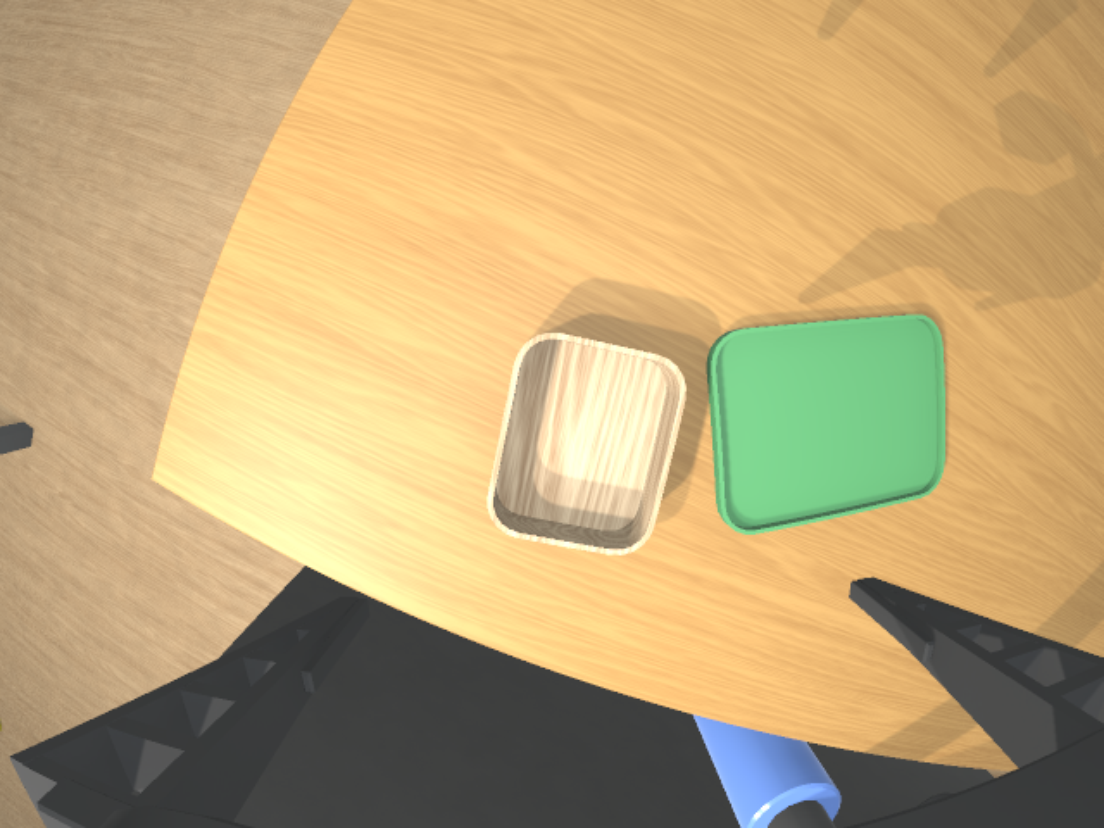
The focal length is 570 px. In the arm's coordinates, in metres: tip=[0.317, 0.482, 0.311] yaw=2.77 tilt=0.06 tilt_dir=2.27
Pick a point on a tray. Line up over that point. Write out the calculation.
Tray: at (585, 444)
Spot straight below the gripper: (559, 427)
Offset right in the image ~ 0.016 m
Offset up in the image ~ -0.010 m
Image right, in the arm's axes = (cos(yaw), sin(yaw)) = (cos(2.77), sin(2.77)) = (-0.932, 0.363)
Image up, in the arm's axes = (-sin(yaw), cos(yaw)) = (-0.363, -0.932)
Move = offset right * image right + offset up * image up = 0.016 * (-0.932, 0.363) + (-0.010) * (-0.363, -0.932) = (-0.011, 0.015) m
New position = tip + move = (0.317, 0.482) + (-0.011, 0.015) = (0.306, 0.497) m
Distance to move = sqrt((-0.011)**2 + 0.015**2) = 0.019 m
Lined up to begin with (within 0.02 m)? 0.019 < 0.02, so yes
